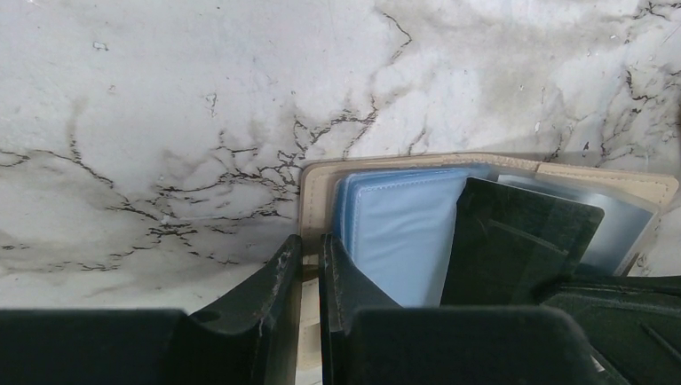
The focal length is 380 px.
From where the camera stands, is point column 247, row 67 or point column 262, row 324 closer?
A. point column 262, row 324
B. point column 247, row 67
A
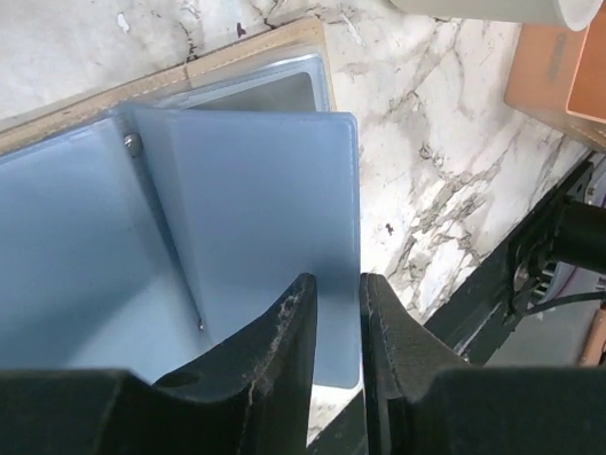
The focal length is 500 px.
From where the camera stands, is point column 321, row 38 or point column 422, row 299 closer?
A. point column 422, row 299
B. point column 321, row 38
B
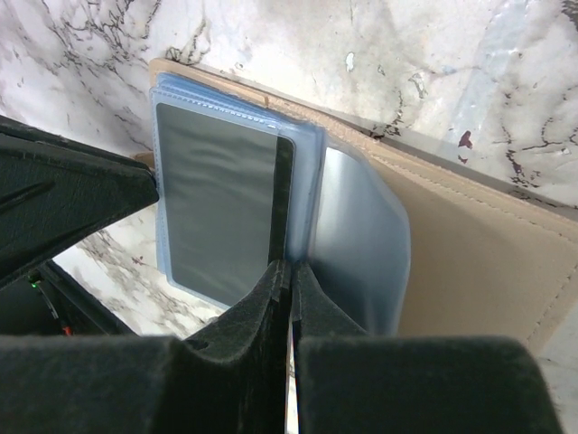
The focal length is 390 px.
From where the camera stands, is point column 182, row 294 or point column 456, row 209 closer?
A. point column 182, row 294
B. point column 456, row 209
B
